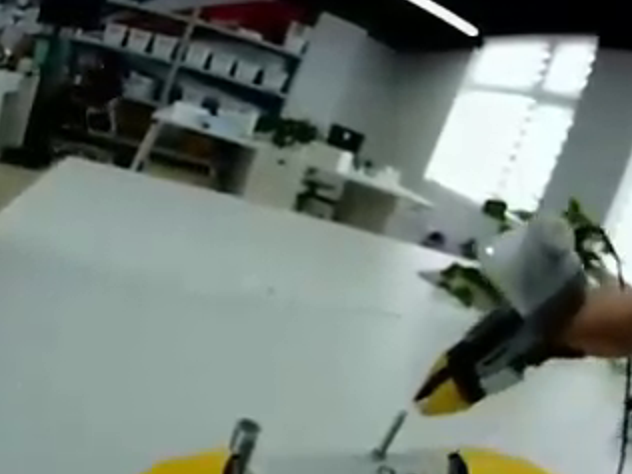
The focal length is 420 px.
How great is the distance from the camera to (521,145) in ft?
10.903

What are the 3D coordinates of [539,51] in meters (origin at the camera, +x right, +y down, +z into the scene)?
(2.083, -1.819, 3.372)

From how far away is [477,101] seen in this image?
4.040 m

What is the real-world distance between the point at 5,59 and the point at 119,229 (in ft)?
14.752

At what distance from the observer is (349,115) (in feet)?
19.052

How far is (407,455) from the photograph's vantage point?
1.340 ft

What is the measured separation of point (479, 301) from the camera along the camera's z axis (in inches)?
38.86

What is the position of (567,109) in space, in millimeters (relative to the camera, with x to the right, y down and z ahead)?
(2022, -1088, 2925)

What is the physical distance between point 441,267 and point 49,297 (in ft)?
3.964

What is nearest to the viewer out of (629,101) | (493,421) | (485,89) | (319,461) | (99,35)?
(319,461)

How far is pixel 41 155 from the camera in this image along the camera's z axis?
11.080 feet

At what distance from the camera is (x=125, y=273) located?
1.874 ft

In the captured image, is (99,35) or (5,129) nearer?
(5,129)

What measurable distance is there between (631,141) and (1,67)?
5735mm

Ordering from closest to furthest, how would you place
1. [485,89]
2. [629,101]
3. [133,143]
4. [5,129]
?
[629,101]
[5,129]
[485,89]
[133,143]

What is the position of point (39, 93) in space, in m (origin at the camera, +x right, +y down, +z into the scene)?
(-2.663, -1.433, 3.292)

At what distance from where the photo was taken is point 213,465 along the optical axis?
0.088 metres

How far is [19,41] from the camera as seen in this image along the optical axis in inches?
141.81

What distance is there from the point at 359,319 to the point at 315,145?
2836mm

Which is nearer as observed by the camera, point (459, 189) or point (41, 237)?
point (41, 237)

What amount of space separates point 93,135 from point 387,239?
391.1cm

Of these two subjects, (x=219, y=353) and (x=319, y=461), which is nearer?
(x=319, y=461)

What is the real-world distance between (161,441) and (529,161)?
3.535 metres
